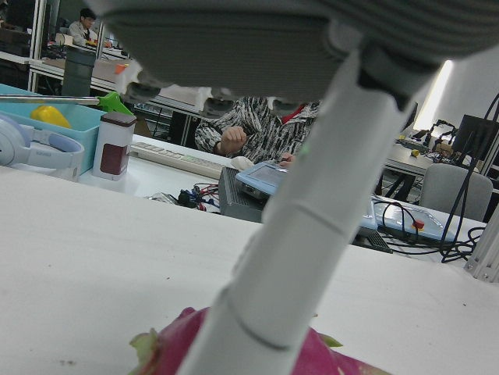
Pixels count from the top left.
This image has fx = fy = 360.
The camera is twenty-three centimetres above the table.
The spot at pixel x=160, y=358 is eight centimetres above the table.
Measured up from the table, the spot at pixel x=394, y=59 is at twenty-four centimetres.
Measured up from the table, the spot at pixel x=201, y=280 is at zero centimetres.
